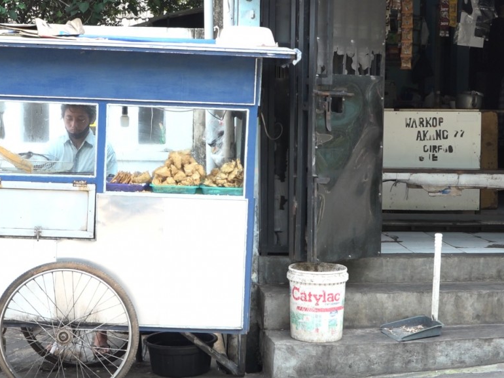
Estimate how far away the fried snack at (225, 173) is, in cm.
473.4
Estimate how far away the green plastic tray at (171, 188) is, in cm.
466.4
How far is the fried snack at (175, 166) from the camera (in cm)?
470.7
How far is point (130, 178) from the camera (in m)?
4.71
